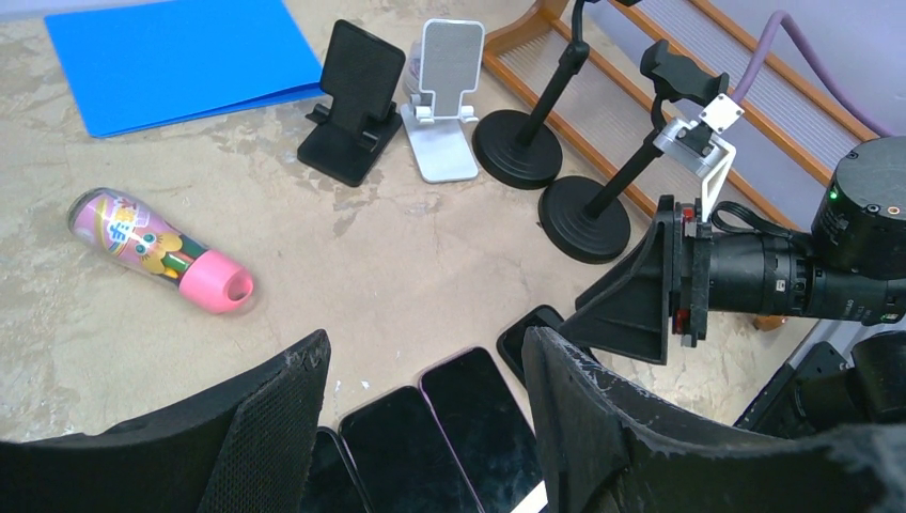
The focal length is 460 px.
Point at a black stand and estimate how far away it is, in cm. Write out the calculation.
Position in the image: (358, 102)
Endpoints: (335, 179), (379, 37)
Size in the image = sqrt((379 - 335)**2 + (179 - 37)**2) = 149 px
Physical size ~ 13.7 cm
Distance from the camera = focal length * physical size / size in the image = 460 * 13.7 / 149 = 42.3 cm
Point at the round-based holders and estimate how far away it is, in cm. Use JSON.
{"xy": [582, 214], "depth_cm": 51.4}
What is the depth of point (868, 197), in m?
0.223
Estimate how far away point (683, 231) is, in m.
0.286
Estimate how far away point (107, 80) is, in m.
0.427
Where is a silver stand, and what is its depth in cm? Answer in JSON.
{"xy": [443, 102], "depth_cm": 47.5}
